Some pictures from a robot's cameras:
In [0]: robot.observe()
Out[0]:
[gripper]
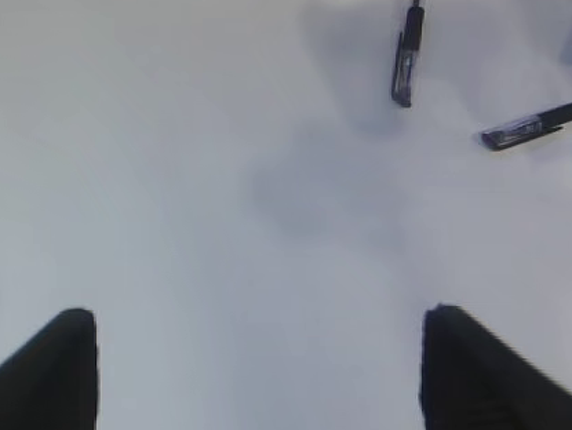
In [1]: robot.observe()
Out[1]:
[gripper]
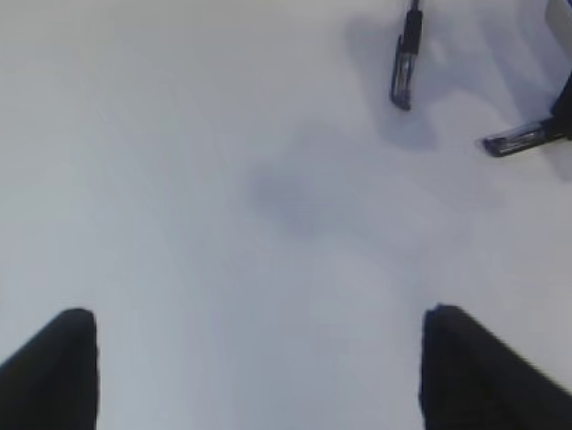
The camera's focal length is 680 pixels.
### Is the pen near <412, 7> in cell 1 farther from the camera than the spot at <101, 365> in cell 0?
Yes

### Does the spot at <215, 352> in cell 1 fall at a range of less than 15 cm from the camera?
No

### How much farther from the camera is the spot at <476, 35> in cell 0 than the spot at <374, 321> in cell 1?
5.7 cm

